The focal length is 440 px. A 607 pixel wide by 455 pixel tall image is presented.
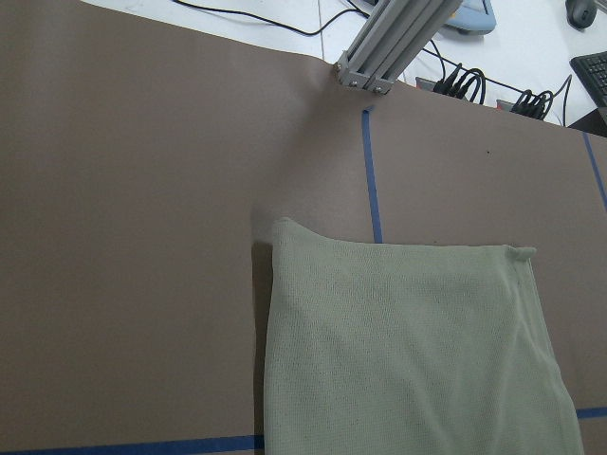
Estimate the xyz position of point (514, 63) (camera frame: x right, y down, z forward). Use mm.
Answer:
(418, -332, 873)

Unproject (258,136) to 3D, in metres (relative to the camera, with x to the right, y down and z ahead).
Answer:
(-0.046, -0.095, 0.450)

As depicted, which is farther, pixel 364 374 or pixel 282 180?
pixel 282 180

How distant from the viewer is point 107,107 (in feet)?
1.308

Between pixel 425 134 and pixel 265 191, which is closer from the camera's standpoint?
pixel 265 191

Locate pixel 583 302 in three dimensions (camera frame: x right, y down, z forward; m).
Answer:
(0.347, 0.090, 0.545)

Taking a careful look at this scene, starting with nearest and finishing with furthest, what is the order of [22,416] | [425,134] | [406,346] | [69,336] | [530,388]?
[22,416], [69,336], [406,346], [530,388], [425,134]

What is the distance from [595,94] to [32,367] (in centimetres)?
109.3

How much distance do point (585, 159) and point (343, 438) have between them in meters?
0.564

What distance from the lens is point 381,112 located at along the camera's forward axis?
0.531 metres

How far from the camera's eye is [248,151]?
1.441 ft

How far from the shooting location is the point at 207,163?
0.417 m

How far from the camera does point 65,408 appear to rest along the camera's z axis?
0.998 ft

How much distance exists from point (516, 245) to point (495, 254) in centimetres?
4.1

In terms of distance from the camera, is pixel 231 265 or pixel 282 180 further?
pixel 282 180

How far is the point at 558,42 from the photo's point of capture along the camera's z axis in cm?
97.2

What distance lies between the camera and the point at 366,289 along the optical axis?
17.00 inches

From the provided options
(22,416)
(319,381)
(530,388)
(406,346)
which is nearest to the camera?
(22,416)

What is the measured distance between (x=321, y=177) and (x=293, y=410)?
0.750ft

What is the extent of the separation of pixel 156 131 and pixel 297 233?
0.161m

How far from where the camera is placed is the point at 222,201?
0.408 m

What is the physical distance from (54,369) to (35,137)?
189mm

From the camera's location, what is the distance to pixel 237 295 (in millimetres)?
381
